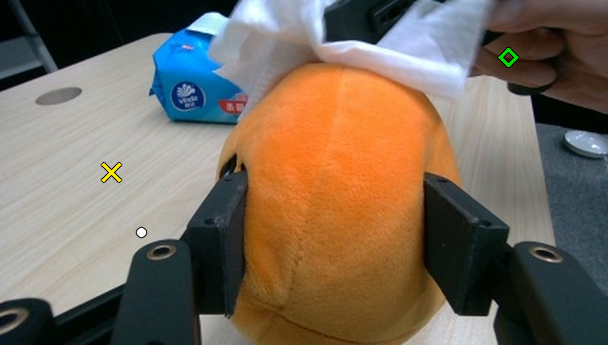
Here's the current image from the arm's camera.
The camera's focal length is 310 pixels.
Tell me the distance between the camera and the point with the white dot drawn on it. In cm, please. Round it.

Depth: 21 centimetres.

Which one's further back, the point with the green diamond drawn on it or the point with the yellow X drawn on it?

It would be the point with the yellow X drawn on it.

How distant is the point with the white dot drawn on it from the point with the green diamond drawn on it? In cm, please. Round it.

My estimate is 25 centimetres.

